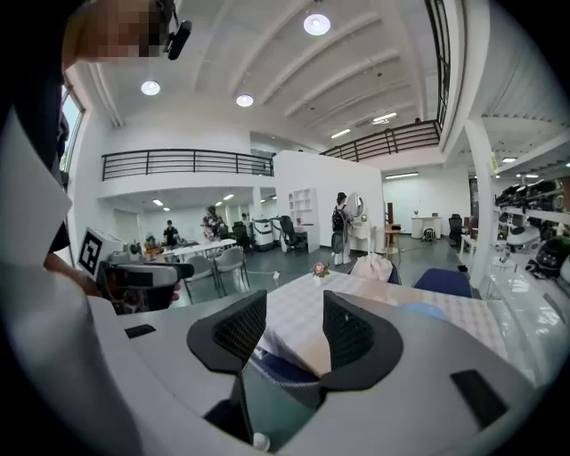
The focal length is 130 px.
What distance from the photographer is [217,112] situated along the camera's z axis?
384.0cm

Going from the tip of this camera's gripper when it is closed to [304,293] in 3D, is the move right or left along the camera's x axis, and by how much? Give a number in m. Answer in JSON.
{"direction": "right", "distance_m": 0.096}

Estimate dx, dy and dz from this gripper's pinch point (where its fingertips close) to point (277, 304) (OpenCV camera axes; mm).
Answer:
(-54, 361, 550)

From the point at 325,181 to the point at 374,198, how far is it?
4.620 feet

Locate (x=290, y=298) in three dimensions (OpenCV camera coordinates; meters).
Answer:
(0.011, 0.403, 0.696)

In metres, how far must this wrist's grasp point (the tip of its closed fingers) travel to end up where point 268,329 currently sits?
0.550

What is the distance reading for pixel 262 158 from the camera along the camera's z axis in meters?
5.018

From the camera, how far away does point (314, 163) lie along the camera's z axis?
12.215 feet

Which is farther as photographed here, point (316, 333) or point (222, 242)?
point (222, 242)

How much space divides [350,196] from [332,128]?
6022 mm

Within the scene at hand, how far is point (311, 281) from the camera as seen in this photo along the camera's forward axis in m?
0.867

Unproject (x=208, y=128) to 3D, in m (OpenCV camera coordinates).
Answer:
(-2.859, -3.500, 3.757)

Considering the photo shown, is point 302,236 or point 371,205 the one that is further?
point 302,236

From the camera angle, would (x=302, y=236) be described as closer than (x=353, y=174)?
No

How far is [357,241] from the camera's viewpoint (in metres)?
3.164

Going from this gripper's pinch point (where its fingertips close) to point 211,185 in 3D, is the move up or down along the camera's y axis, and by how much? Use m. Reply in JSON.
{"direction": "up", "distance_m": 1.362}

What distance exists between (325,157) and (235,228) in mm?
3479

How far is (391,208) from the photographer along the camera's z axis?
135.64 inches

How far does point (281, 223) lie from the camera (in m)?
3.437

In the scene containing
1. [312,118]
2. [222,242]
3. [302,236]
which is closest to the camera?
[222,242]

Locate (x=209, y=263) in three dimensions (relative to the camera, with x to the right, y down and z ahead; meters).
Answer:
(-1.155, 0.536, 1.764)

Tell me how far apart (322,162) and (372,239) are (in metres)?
2.428

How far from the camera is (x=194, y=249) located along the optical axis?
7.070 feet

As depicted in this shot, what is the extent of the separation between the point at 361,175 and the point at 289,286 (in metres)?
3.094

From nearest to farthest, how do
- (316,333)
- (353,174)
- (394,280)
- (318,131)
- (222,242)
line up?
(316,333) → (394,280) → (222,242) → (353,174) → (318,131)

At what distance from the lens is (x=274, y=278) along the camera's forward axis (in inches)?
93.95

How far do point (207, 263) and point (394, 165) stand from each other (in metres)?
5.177
